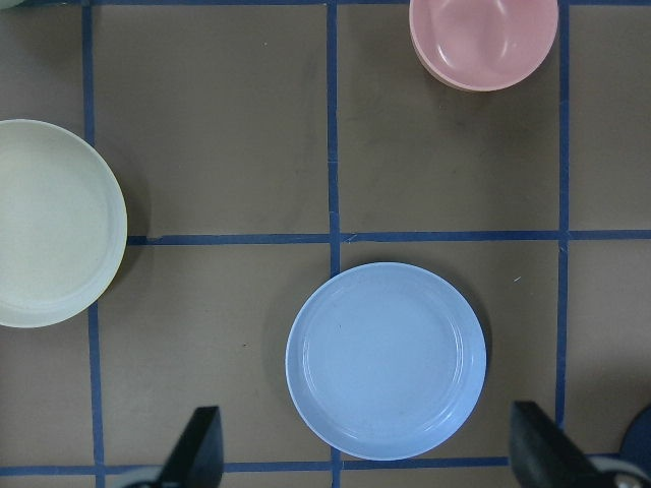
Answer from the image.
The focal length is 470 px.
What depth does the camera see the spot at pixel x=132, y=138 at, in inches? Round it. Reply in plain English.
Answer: About 19 inches.
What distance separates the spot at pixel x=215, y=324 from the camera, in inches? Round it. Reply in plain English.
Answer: The depth is 19 inches.
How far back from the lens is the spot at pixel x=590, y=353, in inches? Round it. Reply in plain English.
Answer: Maybe 20 inches.
